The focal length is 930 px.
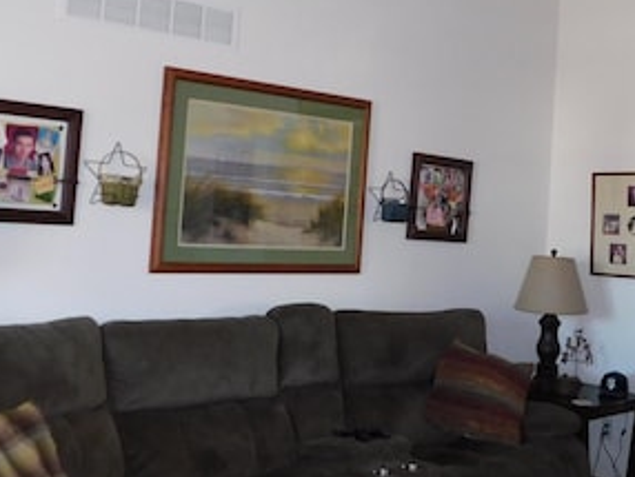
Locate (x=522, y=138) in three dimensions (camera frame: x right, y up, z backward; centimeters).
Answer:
(116, 56, -509)

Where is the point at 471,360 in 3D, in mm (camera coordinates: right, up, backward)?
(688, -539, -4084)

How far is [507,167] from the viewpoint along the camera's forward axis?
5.02 metres

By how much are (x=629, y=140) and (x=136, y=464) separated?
3.09 meters

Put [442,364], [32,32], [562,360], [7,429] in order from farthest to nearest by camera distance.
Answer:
[562,360] > [442,364] > [32,32] > [7,429]

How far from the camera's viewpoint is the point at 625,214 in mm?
4831

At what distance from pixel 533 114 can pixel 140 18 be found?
240 centimetres

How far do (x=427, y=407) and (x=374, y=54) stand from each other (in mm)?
1680

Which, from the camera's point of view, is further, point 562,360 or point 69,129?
point 562,360

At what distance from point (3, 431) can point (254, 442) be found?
41.2 inches

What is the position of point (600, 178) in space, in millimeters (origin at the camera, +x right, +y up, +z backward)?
(1566, 330, -4968)

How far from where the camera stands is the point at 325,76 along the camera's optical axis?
4250 millimetres

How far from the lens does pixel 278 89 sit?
4067 mm

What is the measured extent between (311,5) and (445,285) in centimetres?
160

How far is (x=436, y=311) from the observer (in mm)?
4597

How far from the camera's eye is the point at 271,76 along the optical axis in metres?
4.08

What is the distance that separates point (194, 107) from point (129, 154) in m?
0.33

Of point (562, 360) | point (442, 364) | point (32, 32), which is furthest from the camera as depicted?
point (562, 360)

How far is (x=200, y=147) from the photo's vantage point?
12.7 ft

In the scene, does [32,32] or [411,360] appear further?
[411,360]

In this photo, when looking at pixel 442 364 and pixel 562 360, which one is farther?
pixel 562 360

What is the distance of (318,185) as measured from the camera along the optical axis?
4.24m

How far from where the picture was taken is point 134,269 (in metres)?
3.78
